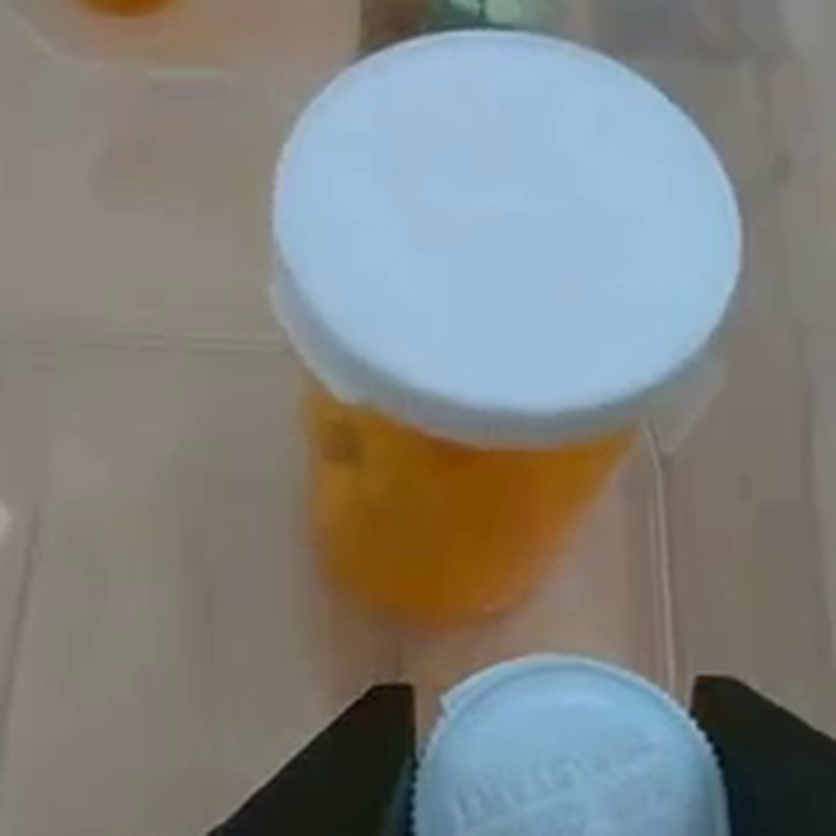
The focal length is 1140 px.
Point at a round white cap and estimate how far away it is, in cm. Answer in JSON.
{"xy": [501, 187], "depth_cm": 10.7}
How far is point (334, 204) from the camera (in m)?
0.10
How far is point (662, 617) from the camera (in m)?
0.17
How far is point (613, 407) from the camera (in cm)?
10.0
